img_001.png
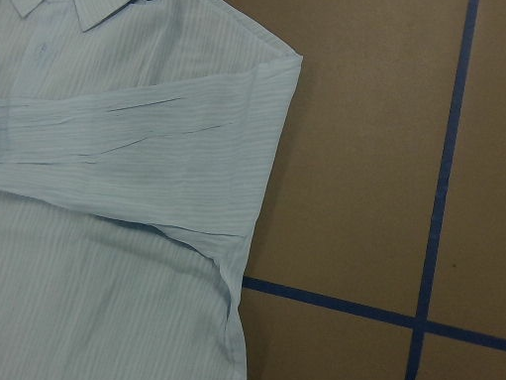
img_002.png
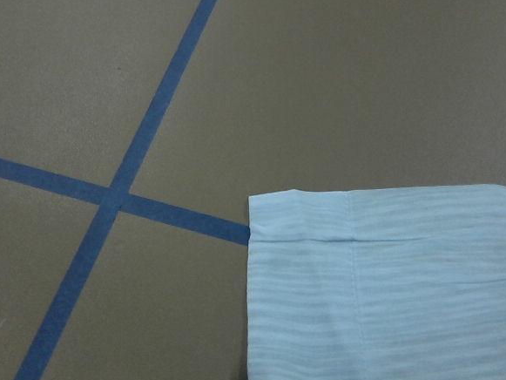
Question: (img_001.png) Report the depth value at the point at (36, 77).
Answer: 44 cm

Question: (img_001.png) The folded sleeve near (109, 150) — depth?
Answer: 43 cm

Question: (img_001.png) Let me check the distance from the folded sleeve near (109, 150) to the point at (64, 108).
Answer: 6 cm

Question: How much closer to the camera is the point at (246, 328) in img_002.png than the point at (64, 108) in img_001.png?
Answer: 26 cm

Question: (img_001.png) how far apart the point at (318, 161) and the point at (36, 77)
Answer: 29 cm

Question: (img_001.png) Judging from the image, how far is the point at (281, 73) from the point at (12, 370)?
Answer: 36 cm

